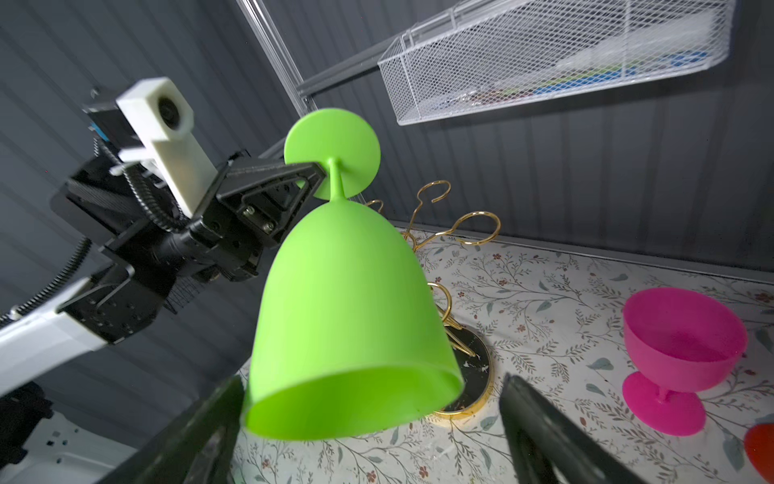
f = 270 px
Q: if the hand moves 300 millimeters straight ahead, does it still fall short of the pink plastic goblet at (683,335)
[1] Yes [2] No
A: 2
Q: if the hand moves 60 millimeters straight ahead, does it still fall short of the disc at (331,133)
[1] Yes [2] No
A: 1
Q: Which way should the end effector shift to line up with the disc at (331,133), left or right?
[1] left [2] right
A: 1
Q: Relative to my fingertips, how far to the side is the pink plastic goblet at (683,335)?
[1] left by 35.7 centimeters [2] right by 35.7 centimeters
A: 2
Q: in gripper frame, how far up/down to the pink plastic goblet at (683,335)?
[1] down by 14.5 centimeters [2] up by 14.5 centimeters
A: 1
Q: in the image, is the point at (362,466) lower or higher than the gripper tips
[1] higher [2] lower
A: 2
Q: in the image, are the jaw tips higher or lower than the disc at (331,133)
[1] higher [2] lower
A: 2
